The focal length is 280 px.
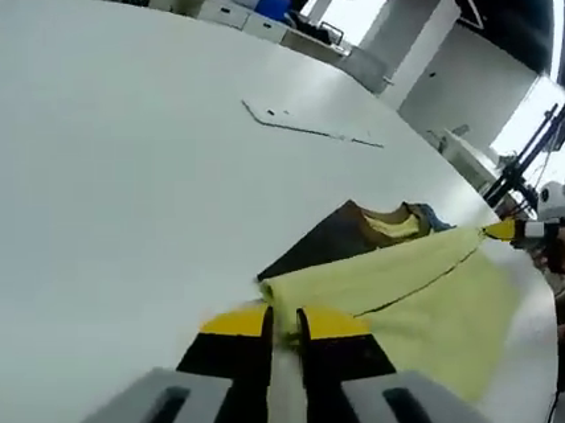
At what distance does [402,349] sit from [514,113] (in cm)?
510.0

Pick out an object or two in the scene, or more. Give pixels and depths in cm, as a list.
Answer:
- white table [45,184]: 12.7 cm
- yellow garment [428,290]: 21.6 cm

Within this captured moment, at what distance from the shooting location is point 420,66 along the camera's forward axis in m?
3.714

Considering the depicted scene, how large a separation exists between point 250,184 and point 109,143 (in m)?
0.120

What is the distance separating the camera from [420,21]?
10.238ft

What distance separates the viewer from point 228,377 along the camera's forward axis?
0.068 m

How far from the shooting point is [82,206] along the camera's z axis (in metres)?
0.135

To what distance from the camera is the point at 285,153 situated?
290mm

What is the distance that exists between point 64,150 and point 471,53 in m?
5.612

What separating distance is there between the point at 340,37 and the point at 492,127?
118.72 inches

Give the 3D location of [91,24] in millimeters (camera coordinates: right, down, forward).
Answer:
(-346, -326, 326)

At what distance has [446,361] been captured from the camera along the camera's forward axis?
165 mm

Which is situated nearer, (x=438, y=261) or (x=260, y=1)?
(x=438, y=261)

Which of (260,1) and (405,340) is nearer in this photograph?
(405,340)

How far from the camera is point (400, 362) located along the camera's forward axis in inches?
5.73

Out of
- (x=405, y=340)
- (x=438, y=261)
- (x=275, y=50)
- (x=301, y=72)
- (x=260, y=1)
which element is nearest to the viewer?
(x=405, y=340)

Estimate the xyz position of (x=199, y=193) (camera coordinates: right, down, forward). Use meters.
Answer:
(-0.059, -0.012, 0.191)

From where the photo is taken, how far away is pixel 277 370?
12.7 centimetres
